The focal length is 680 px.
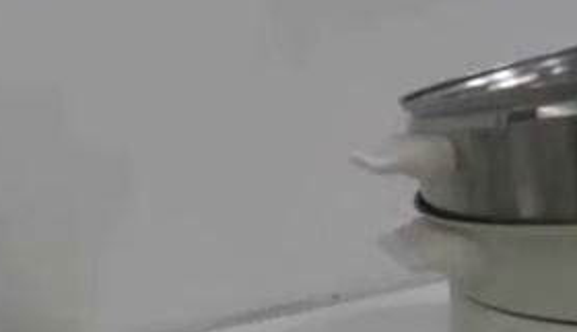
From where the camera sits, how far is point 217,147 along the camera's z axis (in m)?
0.786

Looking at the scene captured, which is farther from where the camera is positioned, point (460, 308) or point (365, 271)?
point (365, 271)

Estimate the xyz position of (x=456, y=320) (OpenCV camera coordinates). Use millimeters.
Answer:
(109, 102, 460)

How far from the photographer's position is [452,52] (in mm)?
779

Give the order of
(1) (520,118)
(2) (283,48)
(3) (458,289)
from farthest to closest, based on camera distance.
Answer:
(2) (283,48), (3) (458,289), (1) (520,118)

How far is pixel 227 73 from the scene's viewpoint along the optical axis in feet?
2.553

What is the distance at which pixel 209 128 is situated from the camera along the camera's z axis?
0.784 metres

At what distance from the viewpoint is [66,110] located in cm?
78.0

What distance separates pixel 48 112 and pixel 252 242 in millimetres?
285

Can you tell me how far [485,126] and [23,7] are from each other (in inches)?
22.65

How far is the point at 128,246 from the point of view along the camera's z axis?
796 mm

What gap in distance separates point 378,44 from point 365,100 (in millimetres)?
60

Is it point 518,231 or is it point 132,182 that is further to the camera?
point 132,182

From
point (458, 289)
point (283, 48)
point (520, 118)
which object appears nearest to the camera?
point (520, 118)

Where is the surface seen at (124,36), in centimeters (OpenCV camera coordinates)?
(-18.7, -14.7, 77.2)

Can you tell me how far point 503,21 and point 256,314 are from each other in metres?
0.419

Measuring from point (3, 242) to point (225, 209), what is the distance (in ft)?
0.918

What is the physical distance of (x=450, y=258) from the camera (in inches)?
16.78

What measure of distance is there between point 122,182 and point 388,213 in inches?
12.16

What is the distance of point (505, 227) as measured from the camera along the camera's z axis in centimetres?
39.2

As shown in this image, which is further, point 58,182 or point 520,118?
point 58,182

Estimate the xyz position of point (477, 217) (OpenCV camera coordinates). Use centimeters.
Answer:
(10.7, 3.1, 41.3)

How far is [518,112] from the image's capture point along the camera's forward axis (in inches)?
15.13
